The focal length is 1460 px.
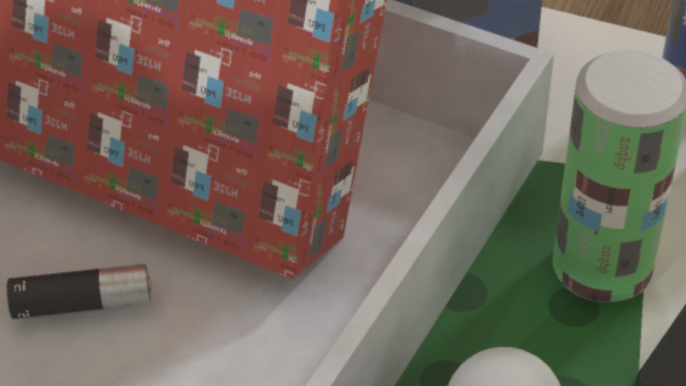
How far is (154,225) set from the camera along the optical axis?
79.7cm

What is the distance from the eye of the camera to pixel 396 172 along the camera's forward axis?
82.1cm

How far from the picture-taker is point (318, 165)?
718 mm

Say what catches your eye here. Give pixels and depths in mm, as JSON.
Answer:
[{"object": "can", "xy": [618, 173], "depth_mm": 683}, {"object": "box", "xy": [180, 68], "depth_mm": 727}, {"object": "battery", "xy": [79, 291], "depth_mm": 741}]

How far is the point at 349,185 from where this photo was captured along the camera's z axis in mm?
766

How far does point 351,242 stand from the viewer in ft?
2.576

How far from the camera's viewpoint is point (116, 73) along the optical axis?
0.746m

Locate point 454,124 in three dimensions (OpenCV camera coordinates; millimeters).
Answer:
(64, -40, 840)

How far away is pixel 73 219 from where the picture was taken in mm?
801

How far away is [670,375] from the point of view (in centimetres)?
71.3
